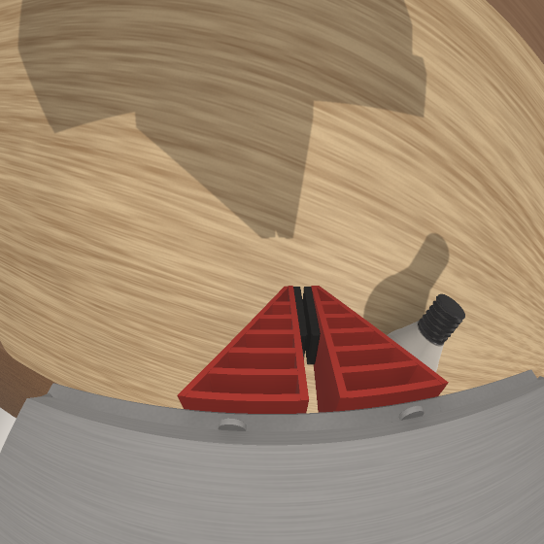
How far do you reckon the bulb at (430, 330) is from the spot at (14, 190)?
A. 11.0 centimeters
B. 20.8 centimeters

B.

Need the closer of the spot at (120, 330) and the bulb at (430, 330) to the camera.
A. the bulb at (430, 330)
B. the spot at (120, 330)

A.

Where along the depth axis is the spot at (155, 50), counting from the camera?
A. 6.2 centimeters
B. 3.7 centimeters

A.

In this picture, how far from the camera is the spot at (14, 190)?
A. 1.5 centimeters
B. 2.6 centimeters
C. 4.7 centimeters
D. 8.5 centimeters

D.

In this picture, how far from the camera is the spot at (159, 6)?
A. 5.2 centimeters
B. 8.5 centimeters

A.

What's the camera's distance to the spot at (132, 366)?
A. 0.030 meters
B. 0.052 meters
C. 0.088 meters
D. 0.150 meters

D.

